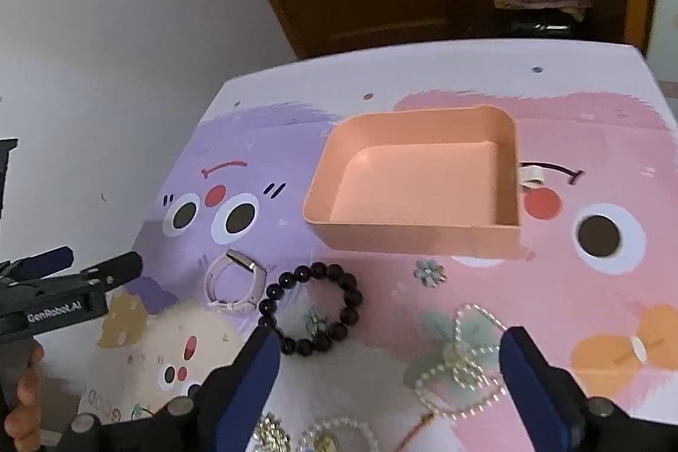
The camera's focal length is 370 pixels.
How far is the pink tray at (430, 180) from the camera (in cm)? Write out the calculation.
True size ≈ 18.5 cm
Edges: (312, 182), (517, 182)
Size in the image = 517 - 312 = 205 px
Distance from the camera = focal length × true size / size in the image = 370 × 18.5 / 205 = 33.4 cm
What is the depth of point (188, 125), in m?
1.040
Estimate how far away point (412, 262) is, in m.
0.308
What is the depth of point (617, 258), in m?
0.260
